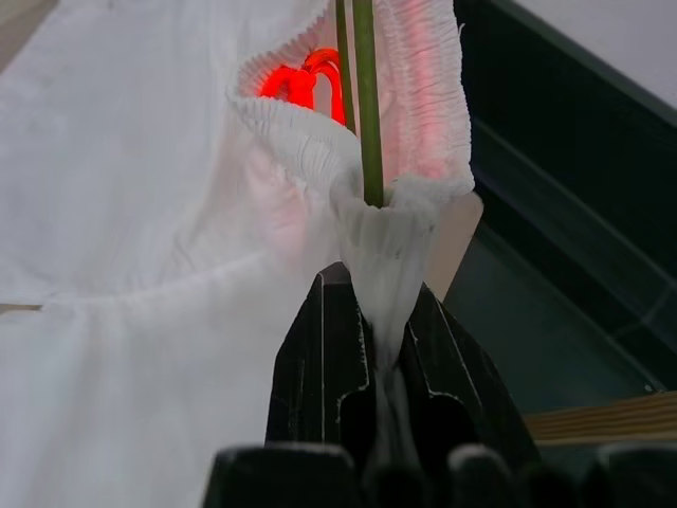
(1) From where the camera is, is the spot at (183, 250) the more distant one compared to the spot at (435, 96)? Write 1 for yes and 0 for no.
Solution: 1
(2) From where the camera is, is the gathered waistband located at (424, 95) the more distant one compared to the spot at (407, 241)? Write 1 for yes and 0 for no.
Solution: 1
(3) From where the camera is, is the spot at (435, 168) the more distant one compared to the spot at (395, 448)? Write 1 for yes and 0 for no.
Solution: 1
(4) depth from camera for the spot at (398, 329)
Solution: roughly 6.7 cm
